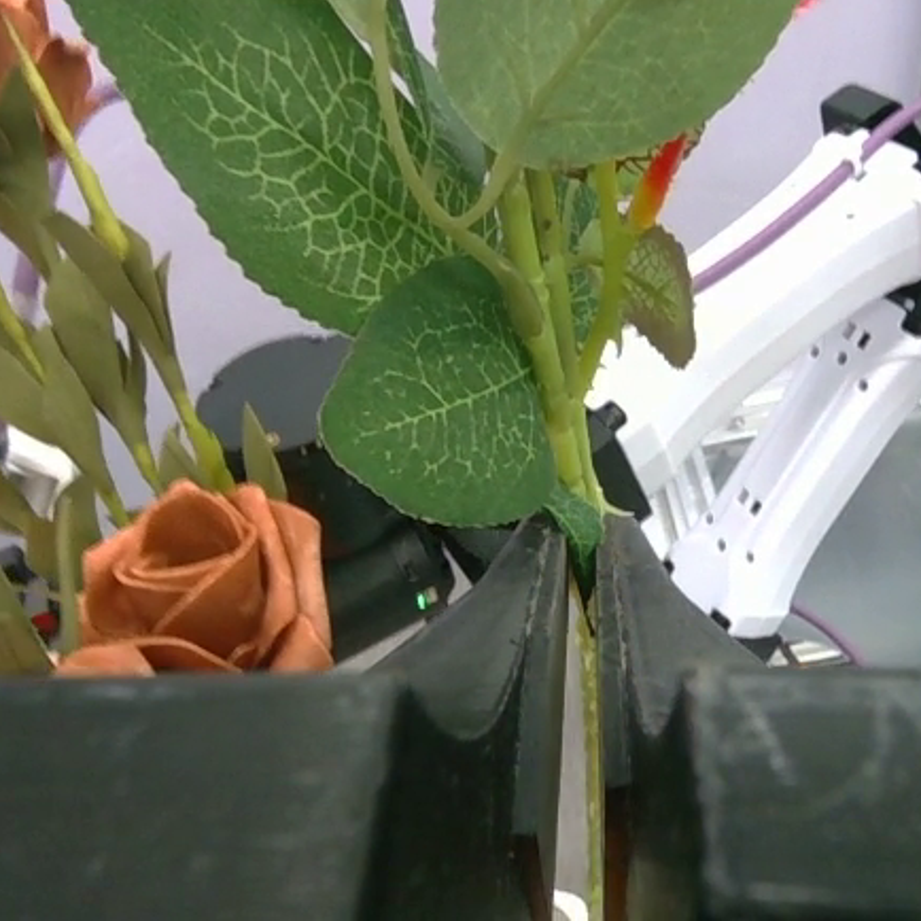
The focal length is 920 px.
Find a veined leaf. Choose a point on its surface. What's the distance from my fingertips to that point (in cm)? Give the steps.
Where the fingertips would meet: pixel (572, 527), depth ≈ 14.9 cm
Veined leaf: pixel (431, 431), depth ≈ 11.2 cm
Ahead = object depth - fingertip depth = 11.2 - 14.9 = -3.7 cm
Right of the fingertips ≈ -1.6 cm
Down from the fingertips ≈ -1.6 cm
Straight-line distance = sqrt(ahead^2 + right^2 + down^2) = sqrt((-3.7)^2 + (-1.6)^2 + (-1.6)^2) = 4.3 cm
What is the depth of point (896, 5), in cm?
63.1
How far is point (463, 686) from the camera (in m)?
0.077
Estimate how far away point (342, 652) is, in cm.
32.2
